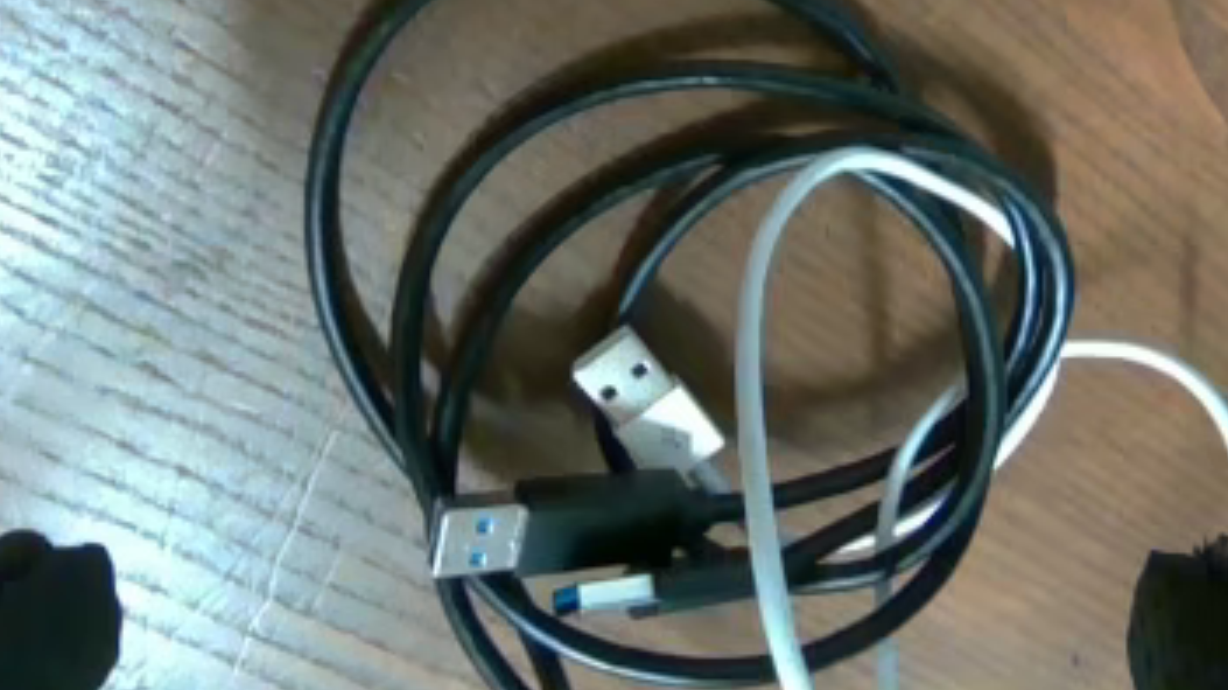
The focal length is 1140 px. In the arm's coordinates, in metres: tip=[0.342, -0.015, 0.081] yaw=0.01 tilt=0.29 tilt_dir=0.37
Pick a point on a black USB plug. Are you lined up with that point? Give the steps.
Black USB plug: pixel (575, 520)
Spot straight below the gripper: (465, 222)
Gap right in the image ~ 0.015 m
Gap up in the image ~ -0.048 m
Image right, in the arm's axes = (cos(yaw), sin(yaw)) = (cos(0.01), sin(0.01)) = (1.000, 0.010)
Image up, in the arm's axes = (-sin(yaw), cos(yaw)) = (-0.010, 1.000)
Move = gap right * image right + gap up * image up = 0.015 * (1.000, 0.010) + (-0.048) * (-0.010, 1.000) = (0.015, -0.048) m
Goal = tip + move = (0.342, -0.015) + (0.015, -0.048) = (0.357, -0.063) m
Distance to move = sqrt(0.015**2 + (-0.048)**2) = 0.050 m
Lined up (within 0.02 m)? 0.050 >= 0.02, so no
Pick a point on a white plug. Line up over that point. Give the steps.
White plug: pixel (655, 415)
Spot straight below the gripper: (465, 222)
Gap right in the image ~ 0.032 m
Gap up in the image ~ -0.037 m
Image right, in the arm's axes = (cos(yaw), sin(yaw)) = (cos(0.01), sin(0.01)) = (1.000, 0.010)
Image up, in the arm's axes = (-sin(yaw), cos(yaw)) = (-0.010, 1.000)
Move = gap right * image right + gap up * image up = 0.032 * (1.000, 0.010) + (-0.037) * (-0.010, 1.000) = (0.032, -0.037) m
Goal = tip + move = (0.342, -0.015) + (0.032, -0.037) = (0.374, -0.052) m
Distance to move = sqrt(0.032**2 + (-0.037)**2) = 0.049 m
Already lined up (within 0.02 m)? 0.049 >= 0.02, so no
